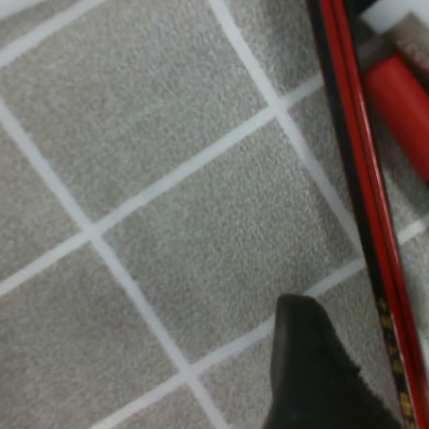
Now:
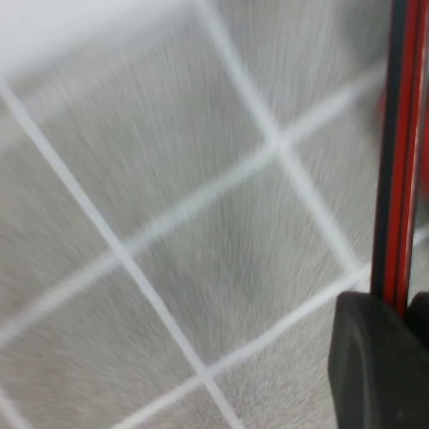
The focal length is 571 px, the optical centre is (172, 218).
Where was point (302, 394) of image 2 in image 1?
hidden
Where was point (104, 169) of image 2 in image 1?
[67, 127]
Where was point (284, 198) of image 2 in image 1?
[286, 165]
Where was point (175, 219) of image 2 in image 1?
[154, 189]
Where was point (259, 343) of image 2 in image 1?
[252, 336]
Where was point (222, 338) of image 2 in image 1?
[209, 331]
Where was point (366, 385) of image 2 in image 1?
on the gripper
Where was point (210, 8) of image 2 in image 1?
out of view
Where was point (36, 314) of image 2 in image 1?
out of view
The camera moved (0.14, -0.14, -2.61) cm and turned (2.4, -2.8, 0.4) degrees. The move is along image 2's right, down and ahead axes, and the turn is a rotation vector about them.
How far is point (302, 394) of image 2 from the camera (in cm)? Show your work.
Same point in image 1: hidden, so can't triangulate
Depth by eye ≈ 16.1 cm
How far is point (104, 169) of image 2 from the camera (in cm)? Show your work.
Same point in image 1: (67, 127)
Lens distortion: small
Corrected for the turn = (67, 127) rotated by (-2.4, 2.8, -0.4) degrees = (96, 153)
Disparity in y = 153 − 169 = -16 px
Pixels from centre = 153 − 218 = -65 px
Depth = (focal length × move down − pixels from centre × move ahead) ÷ disparity = (571 × (-0.14) − (-65) × (-2.61)) ÷ (-16) = (-79.94 − 169.65) ÷ (-16) = -249.59 ÷ (-16) = 15.6 cm
